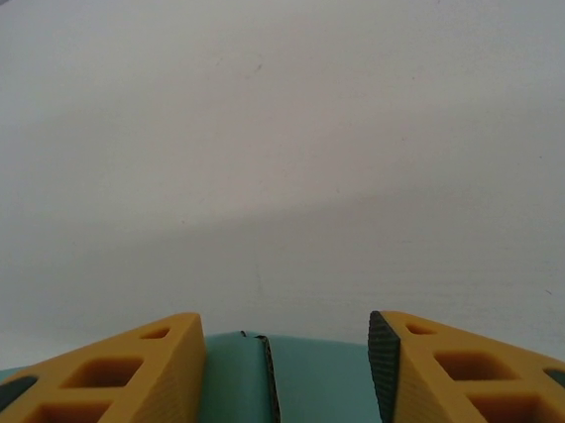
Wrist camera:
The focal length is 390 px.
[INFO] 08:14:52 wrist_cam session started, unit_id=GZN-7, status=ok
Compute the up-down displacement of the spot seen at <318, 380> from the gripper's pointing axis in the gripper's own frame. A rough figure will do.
87 mm down.
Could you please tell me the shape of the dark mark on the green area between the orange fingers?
It is a long, thin, slightly curved strip.
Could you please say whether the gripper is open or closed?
The gripper is open, with a clear gap between its two fingers.
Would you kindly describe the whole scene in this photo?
Most of the view is a plain, pale surface with soft shading and a few small specks. Along the bottom there is a teal-green area, with the orange gripper fingers in front of it.
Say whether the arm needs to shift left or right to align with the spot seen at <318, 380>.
Right.
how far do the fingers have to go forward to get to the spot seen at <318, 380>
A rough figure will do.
Approx. 53 mm.
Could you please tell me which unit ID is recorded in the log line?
The unit ID recorded in the log line is GZN-7.
